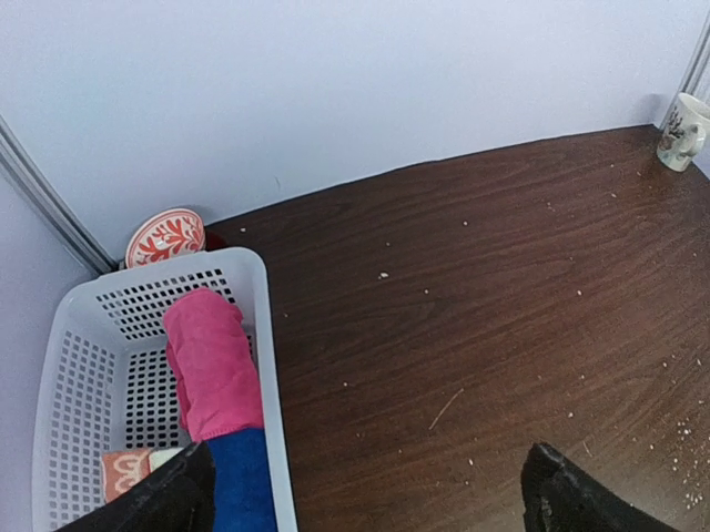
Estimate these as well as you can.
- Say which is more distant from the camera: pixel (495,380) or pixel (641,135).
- Pixel (641,135).
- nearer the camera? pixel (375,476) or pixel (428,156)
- Pixel (375,476).
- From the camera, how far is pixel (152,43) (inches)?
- Approximately 11.8 inches.
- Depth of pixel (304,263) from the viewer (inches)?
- Approximately 18.5 inches.
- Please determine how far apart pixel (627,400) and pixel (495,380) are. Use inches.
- Approximately 6.6 inches.
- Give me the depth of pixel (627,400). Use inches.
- Approximately 13.4 inches.
